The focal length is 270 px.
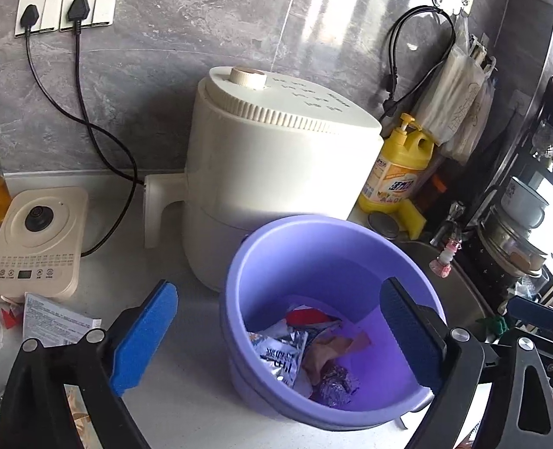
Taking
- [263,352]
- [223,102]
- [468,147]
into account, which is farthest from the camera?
[468,147]

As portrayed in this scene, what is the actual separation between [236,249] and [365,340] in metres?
0.177

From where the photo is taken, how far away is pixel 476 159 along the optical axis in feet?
1.709

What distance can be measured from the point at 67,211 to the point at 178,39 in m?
0.312

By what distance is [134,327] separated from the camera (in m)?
0.074

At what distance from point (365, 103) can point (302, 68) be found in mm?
157

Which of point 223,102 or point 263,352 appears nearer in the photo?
point 223,102

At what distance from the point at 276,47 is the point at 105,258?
40.7 centimetres

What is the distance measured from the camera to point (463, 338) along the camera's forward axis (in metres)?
0.063

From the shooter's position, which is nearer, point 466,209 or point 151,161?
point 151,161

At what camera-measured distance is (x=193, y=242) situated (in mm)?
311

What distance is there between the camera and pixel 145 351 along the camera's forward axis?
78 mm

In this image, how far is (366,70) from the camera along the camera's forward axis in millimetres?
411

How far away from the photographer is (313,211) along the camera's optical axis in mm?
264

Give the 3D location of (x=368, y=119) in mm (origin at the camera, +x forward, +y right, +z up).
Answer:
(263, 101, 114)

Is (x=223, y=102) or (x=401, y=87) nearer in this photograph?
(x=223, y=102)

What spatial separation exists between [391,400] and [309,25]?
47.8cm

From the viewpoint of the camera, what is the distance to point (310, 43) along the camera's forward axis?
352mm

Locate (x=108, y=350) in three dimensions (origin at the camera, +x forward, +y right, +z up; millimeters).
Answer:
(63, -51, -40)

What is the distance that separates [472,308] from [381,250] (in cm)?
42.0

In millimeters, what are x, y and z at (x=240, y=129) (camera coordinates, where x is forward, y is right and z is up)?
(198, -29, 74)

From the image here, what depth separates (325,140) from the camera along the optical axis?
0.700 feet

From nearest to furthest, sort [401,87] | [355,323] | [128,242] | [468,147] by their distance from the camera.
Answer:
[355,323]
[128,242]
[401,87]
[468,147]
